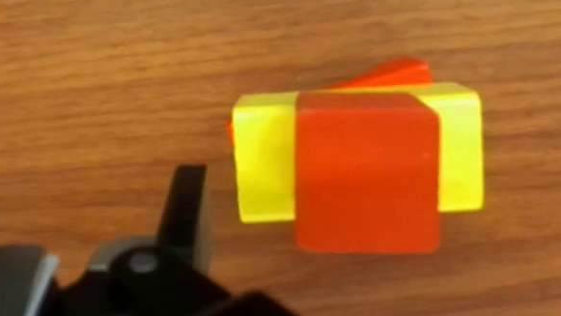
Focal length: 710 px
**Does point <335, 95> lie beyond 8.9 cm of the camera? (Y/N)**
Y

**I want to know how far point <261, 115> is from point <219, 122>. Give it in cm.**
5.8 cm

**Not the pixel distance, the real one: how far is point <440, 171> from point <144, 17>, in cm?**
11.2 cm

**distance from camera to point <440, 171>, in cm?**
17.3 cm

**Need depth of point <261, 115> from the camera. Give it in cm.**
17.8 cm

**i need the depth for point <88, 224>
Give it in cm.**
24.2 cm

